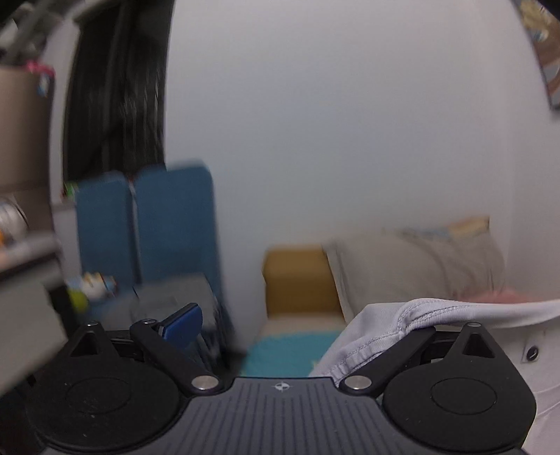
[request] How far do you reckon the surface at x=392, y=226 is from the surface at x=391, y=270? Reply in plain English.
[reply] The Euclidean distance from the surface at x=392, y=226 to the surface at x=391, y=270 measures 22.3 cm.
[request] So how far away from us is the surface at x=353, y=280 in this picture? Reply in plain English.
[reply] The camera's distance to the surface at x=353, y=280 comes out to 71.9 cm.
[request] Is the surface at x=191, y=439 nearer the camera than the surface at x=392, y=226 is? (yes/no)
[reply] yes
[request] Which one is less deep in the scene, the surface at x=391, y=270 or the surface at x=379, y=184? Reply in plain English.
[reply] Checking the surface at x=391, y=270 against the surface at x=379, y=184, the one with less depth is the surface at x=391, y=270.
[request] Estimate the distance that separates the surface at x=379, y=184 and the surface at x=353, y=280. Reply in plain English.
[reply] The estimated distance from the surface at x=353, y=280 to the surface at x=379, y=184 is 35.3 cm.
[request] what is distance of the surface at x=372, y=127 to the camera
Reply in plain English.
[reply] From the viewpoint of this photo, the surface at x=372, y=127 is 79.7 cm away.
[request] What depth does the camera see the surface at x=274, y=60 at? Reply in plain English.
[reply] In this image, the depth of the surface at x=274, y=60 is roughly 78.1 cm.
[request] What's the 3D distance the surface at x=191, y=439 to the surface at x=274, y=60? Reply in plain English.
[reply] The straight-line distance between the surface at x=191, y=439 and the surface at x=274, y=60 is 103.0 cm.
